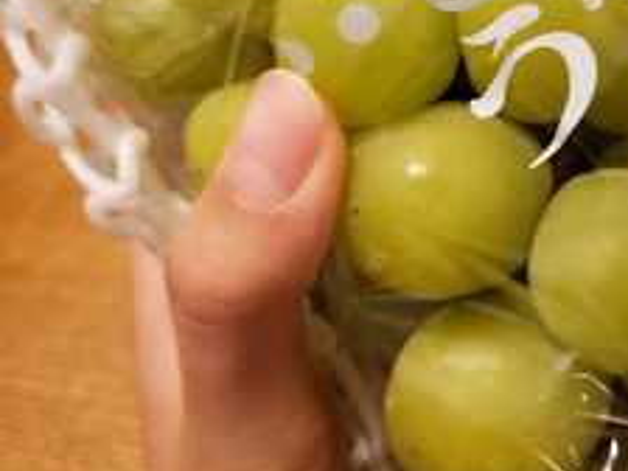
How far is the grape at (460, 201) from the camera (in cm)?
11.3
